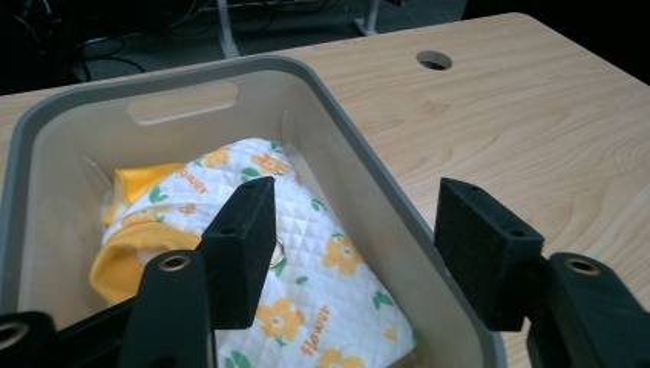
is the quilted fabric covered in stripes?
no, it has a flower print

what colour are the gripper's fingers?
the gripper's fingers are black.

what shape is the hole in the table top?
round

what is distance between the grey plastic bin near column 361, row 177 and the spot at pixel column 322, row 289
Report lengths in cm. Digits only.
7.6

